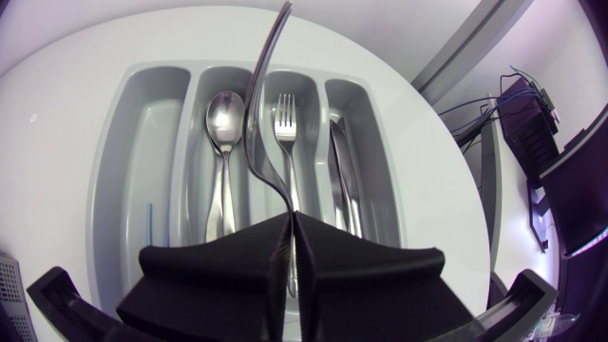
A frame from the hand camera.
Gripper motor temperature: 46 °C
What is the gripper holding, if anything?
A silver utensil, seen edge-on
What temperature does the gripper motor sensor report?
46 °C
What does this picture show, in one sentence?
A black gripper holds a piece of silver cutlery above a grey cutlery tray with utensils in it, on a rounded white table.
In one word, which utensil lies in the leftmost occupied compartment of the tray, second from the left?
Spoon
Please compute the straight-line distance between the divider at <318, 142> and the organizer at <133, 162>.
Best guess: 199 millimeters.
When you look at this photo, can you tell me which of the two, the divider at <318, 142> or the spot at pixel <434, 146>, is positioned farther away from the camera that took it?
Probably the spot at pixel <434, 146>.
